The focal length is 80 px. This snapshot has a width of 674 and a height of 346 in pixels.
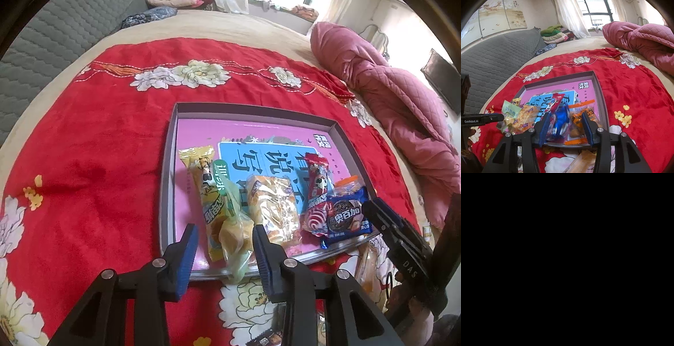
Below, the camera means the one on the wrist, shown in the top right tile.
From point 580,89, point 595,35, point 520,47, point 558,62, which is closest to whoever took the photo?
point 580,89

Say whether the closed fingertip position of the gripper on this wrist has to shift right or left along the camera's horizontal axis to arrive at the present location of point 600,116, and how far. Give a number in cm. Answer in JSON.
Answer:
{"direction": "right", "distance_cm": 6.8}

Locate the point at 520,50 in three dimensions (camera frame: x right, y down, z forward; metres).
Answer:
(-0.626, -0.591, 0.877)

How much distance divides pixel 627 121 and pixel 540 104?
0.776ft

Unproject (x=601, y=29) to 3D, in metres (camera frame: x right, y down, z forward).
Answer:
(1.118, -2.054, 1.860)

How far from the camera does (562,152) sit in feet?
0.40

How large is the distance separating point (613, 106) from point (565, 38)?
1.84 meters

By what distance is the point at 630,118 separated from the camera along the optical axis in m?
0.12

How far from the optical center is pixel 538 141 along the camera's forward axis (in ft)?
0.21

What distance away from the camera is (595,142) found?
0.202 ft

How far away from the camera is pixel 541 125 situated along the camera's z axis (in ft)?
0.28

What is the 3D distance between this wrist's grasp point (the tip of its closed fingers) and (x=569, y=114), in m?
0.01

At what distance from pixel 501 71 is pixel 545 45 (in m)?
1.24

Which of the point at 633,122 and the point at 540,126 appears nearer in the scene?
the point at 540,126

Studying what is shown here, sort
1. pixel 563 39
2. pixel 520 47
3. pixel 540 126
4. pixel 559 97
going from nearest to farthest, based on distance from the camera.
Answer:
pixel 540 126
pixel 559 97
pixel 520 47
pixel 563 39

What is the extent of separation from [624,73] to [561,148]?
30.8cm

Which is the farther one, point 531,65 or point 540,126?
point 531,65

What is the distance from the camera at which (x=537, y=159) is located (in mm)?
115

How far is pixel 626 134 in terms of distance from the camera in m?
0.06

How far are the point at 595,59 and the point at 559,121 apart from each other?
1.207 feet

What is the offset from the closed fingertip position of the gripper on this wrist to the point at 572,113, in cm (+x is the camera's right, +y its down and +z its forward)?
(1.1, 0.2, 2.3)

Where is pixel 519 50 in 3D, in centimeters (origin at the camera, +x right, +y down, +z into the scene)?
(-63.2, -57.1, 84.8)

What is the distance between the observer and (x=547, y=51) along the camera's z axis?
1.04 meters

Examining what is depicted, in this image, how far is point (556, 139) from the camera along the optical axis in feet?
0.38

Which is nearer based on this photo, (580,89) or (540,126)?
(540,126)

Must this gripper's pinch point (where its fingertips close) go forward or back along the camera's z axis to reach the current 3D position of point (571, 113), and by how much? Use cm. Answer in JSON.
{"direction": "forward", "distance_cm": 2.2}

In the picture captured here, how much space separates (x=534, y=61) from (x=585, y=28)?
2.08 metres
